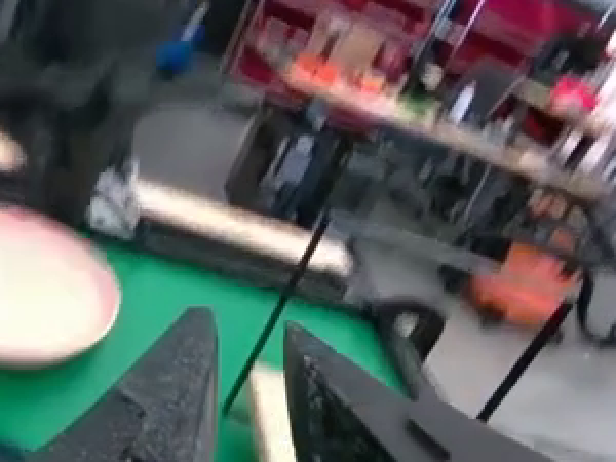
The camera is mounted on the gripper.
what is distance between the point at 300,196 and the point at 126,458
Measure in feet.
9.4 ft
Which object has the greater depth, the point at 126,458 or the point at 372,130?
the point at 372,130
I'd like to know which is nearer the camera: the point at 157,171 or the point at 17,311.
the point at 17,311
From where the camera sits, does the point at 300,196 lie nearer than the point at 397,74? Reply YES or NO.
YES
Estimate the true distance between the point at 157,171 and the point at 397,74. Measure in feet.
4.4 ft
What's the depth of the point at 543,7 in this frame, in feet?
14.2 ft
